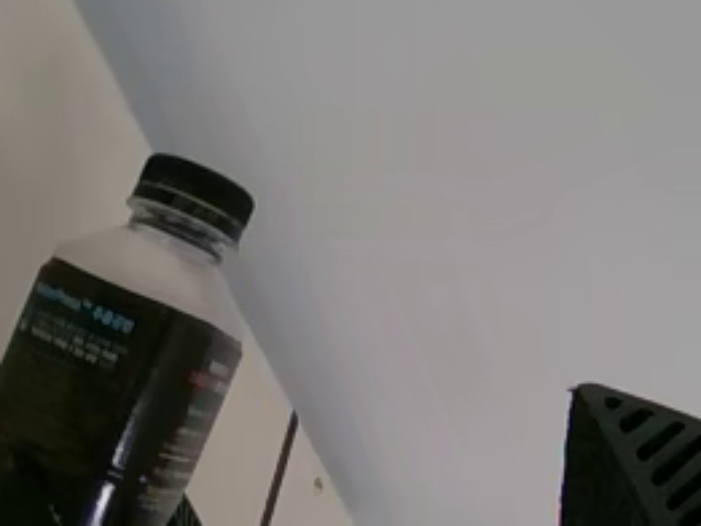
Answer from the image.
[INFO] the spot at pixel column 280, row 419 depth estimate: 75cm
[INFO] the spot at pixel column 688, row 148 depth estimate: 56cm
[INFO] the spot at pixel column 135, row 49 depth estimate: 58cm
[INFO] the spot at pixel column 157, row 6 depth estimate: 55cm
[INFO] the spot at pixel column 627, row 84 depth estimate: 53cm
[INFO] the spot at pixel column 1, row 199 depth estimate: 46cm
